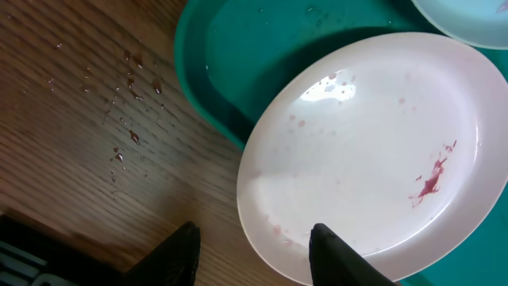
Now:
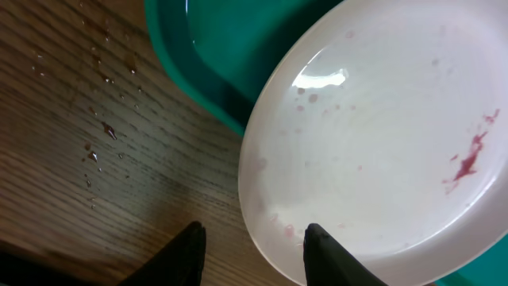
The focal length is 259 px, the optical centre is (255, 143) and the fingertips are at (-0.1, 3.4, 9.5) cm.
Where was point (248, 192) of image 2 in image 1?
[244, 195]
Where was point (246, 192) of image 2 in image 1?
[243, 195]
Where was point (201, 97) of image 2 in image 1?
[211, 117]
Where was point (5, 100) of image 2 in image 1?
[56, 109]
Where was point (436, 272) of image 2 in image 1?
[403, 273]
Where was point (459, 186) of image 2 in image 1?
[424, 201]
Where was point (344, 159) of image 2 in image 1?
[324, 174]
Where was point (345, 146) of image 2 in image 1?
[326, 163]
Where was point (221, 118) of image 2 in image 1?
[226, 134]
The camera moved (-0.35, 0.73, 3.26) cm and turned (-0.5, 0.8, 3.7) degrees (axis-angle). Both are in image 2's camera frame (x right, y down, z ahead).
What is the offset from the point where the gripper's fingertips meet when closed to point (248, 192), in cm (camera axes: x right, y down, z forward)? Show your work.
Match in image 1: (244, 195)
Lens distortion: small
With the camera's turn undone = (244, 195) rotated by (0.5, -0.8, -3.7) degrees = (244, 193)
Shift in x = 244 - 248 = -4 px, too small to triangulate
Depth ~ 13.0 cm
Right of the camera = (x - centre x) * depth / focal length = (248 - 255) * 13.0 / 259 = -0.4 cm
Down from the camera = (y - centre y) * depth / focal length = (192 - 143) * 13.0 / 259 = 2.5 cm
Offset = (right, down, depth) - fingertips = (-0.4, 2.5, 13.0) - (-0.1, 3.4, 9.5) = (-0.3, -0.9, 3.5) cm
Between the fingers? no
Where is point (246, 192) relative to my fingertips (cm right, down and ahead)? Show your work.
Match in image 1: (243, 195)
Lens distortion: small
With the camera's turn undone = (243, 195) rotated by (0.5, -0.8, -3.7) degrees = (243, 193)
Shift in x = 243 - 246 = -3 px, too small to triangulate
Depth ~ 12.9 cm
Right of the camera = (x - centre x) * depth / focal length = (246 - 255) * 12.9 / 259 = -0.4 cm
Down from the camera = (y - centre y) * depth / focal length = (192 - 143) * 12.9 / 259 = 2.4 cm
Offset = (right, down, depth) - fingertips = (-0.4, 2.4, 12.9) - (-0.1, 3.4, 9.5) = (-0.3, -1.0, 3.4) cm
Between the fingers? no
